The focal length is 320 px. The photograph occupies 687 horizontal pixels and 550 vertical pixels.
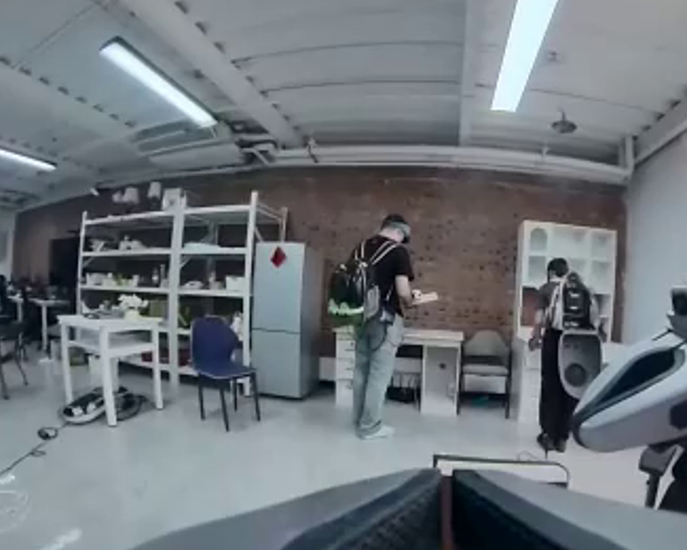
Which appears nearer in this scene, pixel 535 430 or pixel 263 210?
pixel 535 430

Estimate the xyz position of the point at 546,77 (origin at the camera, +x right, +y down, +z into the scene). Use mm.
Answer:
(1503, -1661, 2006)

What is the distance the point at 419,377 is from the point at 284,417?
1.460 meters

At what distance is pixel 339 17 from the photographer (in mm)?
1961

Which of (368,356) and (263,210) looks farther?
(263,210)

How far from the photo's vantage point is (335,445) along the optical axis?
85.71 inches

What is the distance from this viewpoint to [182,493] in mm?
1522

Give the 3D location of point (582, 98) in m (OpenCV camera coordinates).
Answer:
(1.945, -1.631, 2.081)

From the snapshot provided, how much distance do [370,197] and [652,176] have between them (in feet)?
9.886

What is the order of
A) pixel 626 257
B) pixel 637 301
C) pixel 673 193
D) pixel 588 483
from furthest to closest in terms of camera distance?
pixel 626 257
pixel 637 301
pixel 673 193
pixel 588 483

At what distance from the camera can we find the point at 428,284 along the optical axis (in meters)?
3.355

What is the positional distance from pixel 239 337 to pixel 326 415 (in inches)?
47.72

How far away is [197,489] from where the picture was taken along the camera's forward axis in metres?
1.572

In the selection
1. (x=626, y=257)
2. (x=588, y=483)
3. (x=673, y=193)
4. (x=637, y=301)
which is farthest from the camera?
(x=626, y=257)

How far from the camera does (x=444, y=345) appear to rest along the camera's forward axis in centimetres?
276.3

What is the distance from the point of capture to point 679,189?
172.6cm

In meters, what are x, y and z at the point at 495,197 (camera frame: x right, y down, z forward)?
(1.616, -0.885, 3.167)

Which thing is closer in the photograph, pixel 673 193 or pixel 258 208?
pixel 673 193

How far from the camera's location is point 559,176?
2.941 m

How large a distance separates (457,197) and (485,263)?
0.790m

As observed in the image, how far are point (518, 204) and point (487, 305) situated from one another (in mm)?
1195

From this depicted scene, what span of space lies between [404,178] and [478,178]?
0.825m

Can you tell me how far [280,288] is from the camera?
3.170 metres
